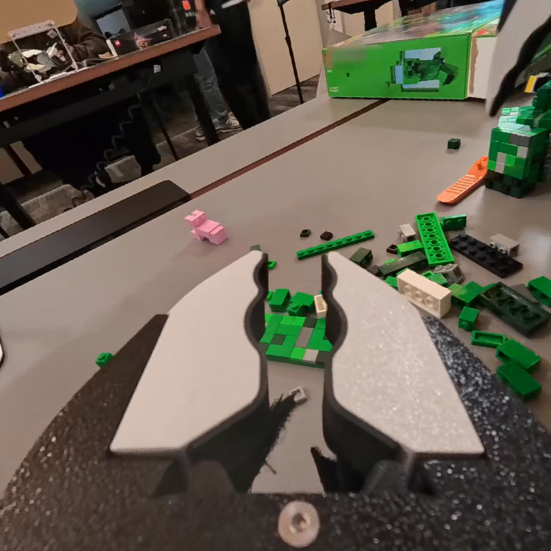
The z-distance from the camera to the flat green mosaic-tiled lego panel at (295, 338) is 0.212 m.
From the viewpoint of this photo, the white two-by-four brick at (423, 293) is 0.204 m away.
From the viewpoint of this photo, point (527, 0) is 0.219 m away.
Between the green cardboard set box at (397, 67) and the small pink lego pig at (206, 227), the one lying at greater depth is the green cardboard set box.
